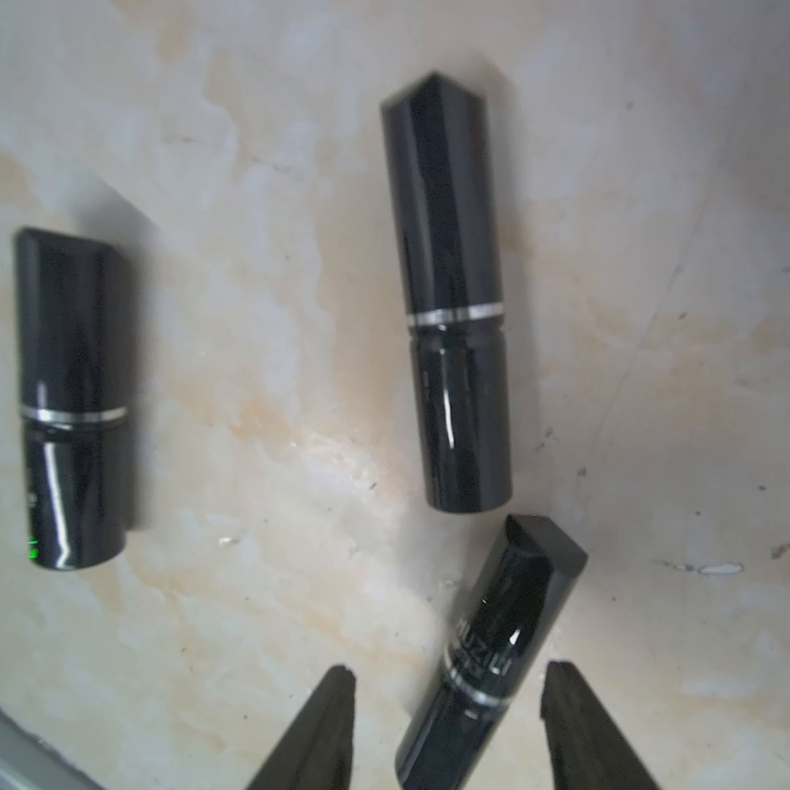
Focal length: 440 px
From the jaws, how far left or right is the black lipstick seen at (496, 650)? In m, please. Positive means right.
0.011
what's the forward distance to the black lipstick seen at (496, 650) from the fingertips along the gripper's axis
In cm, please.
0.8
